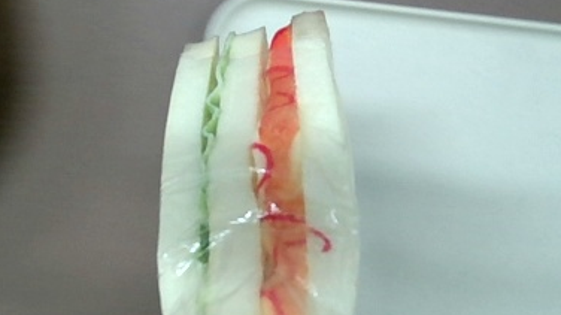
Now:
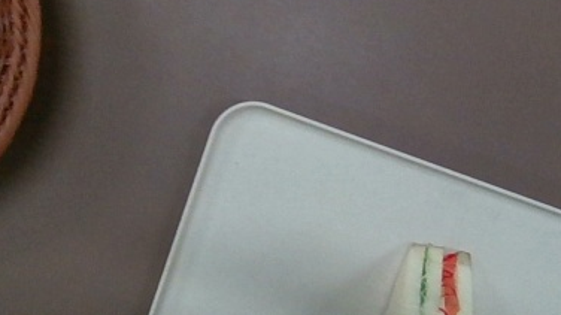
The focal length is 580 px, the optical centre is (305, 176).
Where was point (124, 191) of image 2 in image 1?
[126, 141]
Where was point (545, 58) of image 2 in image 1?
out of view
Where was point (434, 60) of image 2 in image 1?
out of view
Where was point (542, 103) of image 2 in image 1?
out of view
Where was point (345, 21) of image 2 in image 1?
out of view
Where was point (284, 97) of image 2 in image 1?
out of view
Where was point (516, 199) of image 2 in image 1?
out of view
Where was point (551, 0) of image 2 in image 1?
out of view
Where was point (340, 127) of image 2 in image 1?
out of view
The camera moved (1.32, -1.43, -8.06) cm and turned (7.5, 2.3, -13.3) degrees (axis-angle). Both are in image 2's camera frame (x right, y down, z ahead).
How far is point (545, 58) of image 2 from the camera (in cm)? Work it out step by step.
Match in image 1: out of view, so can't triangulate
Estimated depth ≈ 44.2 cm
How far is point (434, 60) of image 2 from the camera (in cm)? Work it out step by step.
Match in image 1: out of view, so can't triangulate
Estimated depth ≈ 44.4 cm
